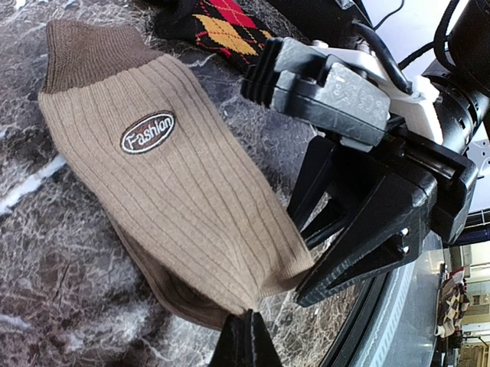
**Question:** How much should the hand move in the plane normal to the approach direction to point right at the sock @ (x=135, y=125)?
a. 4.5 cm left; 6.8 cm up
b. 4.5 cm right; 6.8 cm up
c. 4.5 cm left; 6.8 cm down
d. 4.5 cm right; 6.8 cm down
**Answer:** a. 4.5 cm left; 6.8 cm up

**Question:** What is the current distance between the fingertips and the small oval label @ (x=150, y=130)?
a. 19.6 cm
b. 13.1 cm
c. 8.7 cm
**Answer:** c. 8.7 cm

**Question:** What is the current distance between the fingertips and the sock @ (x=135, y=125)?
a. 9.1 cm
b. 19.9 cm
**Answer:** a. 9.1 cm

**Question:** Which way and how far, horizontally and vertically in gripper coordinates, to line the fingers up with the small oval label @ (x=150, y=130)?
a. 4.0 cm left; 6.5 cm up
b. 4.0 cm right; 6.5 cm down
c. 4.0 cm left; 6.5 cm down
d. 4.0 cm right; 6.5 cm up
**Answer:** a. 4.0 cm left; 6.5 cm up

